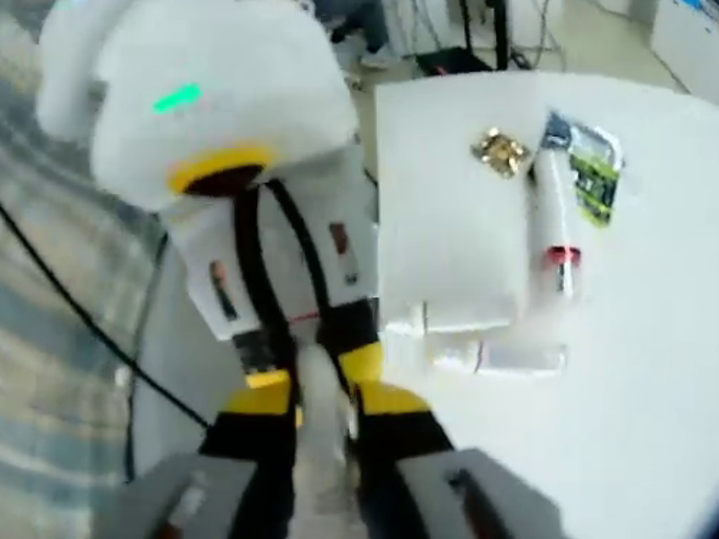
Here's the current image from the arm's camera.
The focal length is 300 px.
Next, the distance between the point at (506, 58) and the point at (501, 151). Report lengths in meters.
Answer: ~0.498m
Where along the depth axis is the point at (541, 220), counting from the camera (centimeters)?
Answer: ~26.5cm
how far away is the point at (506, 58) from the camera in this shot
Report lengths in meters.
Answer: ~0.554m
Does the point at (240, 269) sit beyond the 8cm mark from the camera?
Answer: Yes
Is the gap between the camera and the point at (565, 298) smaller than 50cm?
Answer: Yes
